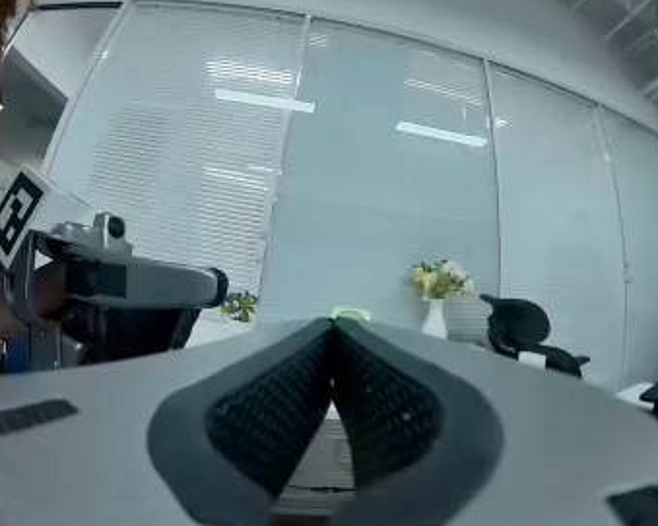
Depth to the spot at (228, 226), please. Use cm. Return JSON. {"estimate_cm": 116}
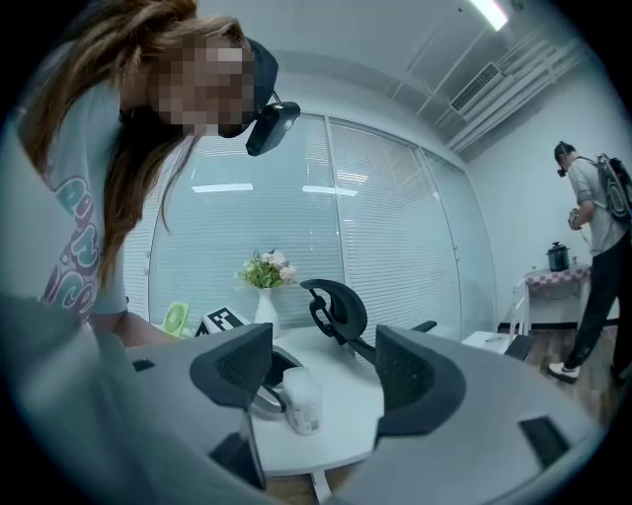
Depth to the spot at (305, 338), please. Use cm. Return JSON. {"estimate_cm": 53}
